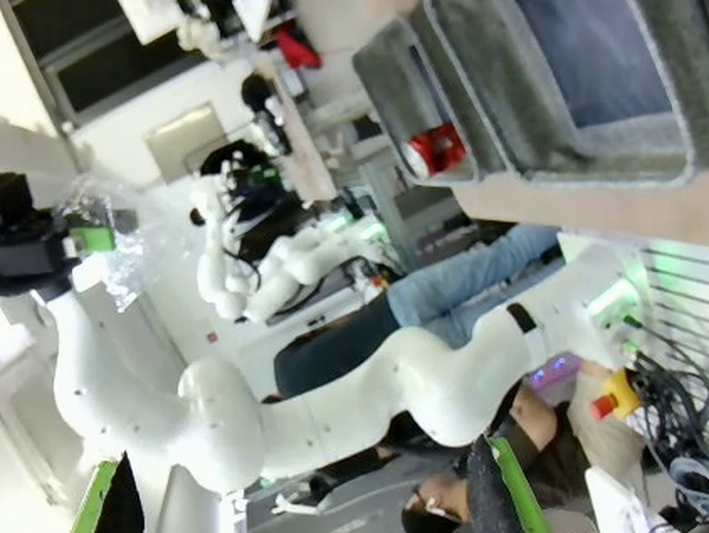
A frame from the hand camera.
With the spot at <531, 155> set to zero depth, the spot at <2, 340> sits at 2.2 metres.
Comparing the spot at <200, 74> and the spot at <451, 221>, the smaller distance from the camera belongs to the spot at <451, 221>.
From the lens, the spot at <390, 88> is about 0.9 metres away.
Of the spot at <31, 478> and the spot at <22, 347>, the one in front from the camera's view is the spot at <31, 478>.
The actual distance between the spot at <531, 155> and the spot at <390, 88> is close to 0.4 metres.
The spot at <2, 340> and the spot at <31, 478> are 0.8 metres apart.
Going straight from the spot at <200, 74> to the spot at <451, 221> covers 4.2 metres.
